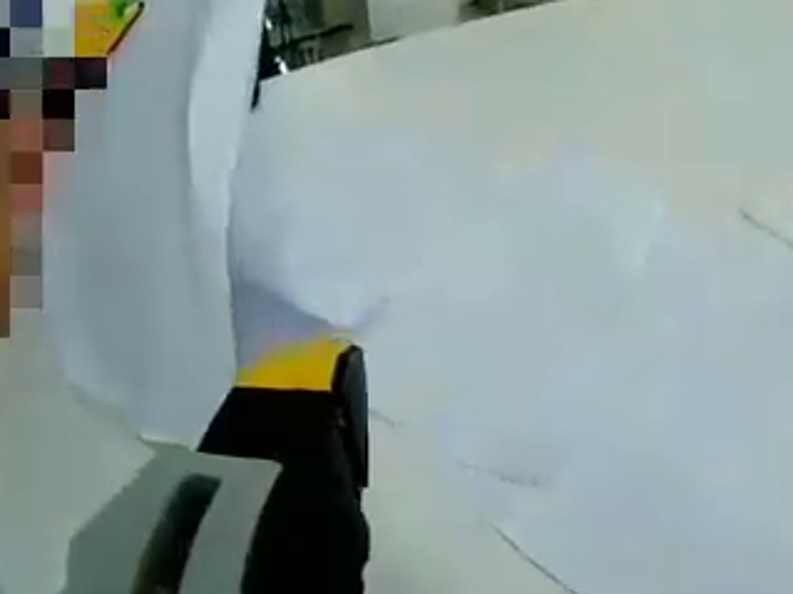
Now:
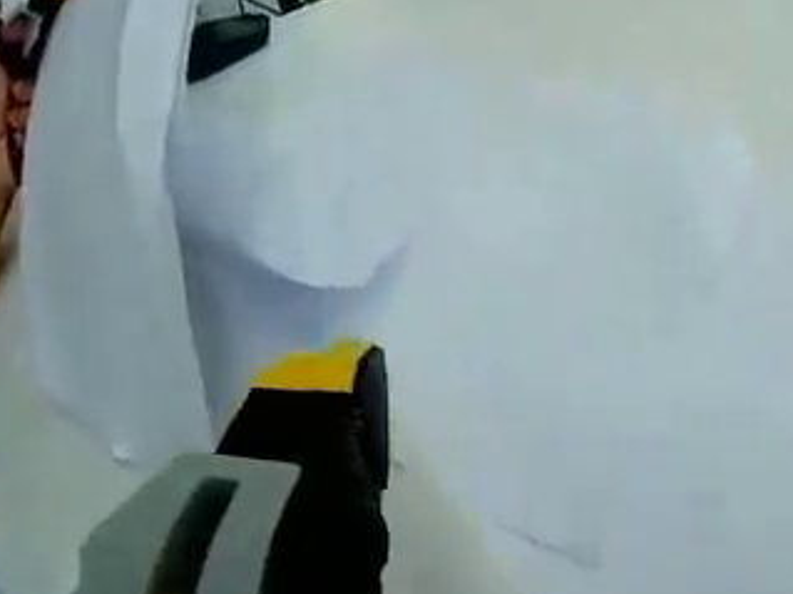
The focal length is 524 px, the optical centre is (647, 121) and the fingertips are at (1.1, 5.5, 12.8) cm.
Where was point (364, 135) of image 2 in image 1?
[351, 193]
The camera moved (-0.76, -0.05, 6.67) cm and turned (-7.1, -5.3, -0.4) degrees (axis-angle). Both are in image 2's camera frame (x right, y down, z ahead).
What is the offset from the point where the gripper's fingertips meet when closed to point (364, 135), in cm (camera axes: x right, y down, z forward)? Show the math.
Match in image 1: (351, 193)
Lens distortion: too large to triangulate
Estimated depth ≈ 27.6 cm
Right of the camera ≈ -16.7 cm
Down from the camera ≈ 0.8 cm
Offset = (right, down, depth) − fingertips = (-16.7, 0.8, 27.6) − (1.1, 5.5, 12.8) = (-17.8, -4.7, 14.8) cm
Would closing now pinch that exact spot? no
